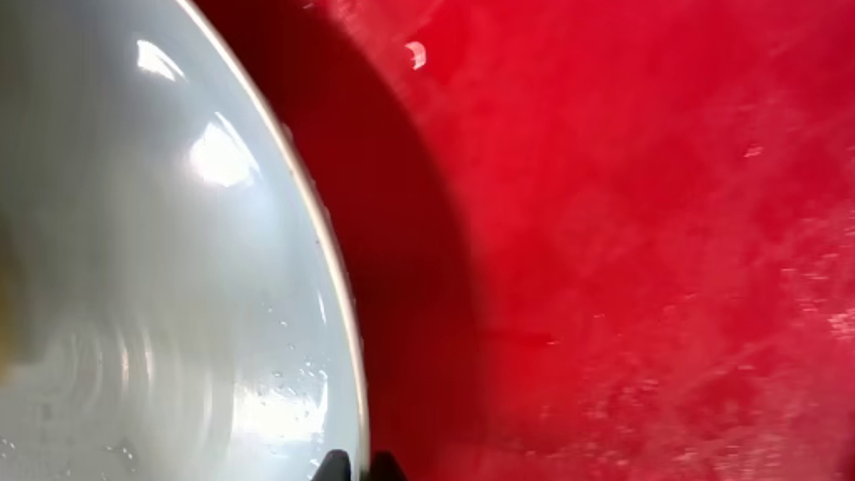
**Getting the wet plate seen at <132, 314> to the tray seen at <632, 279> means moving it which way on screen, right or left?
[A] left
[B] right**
B

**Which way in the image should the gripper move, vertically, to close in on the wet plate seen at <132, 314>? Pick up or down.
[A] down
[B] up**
B

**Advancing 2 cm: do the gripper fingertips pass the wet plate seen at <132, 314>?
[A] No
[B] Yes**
A

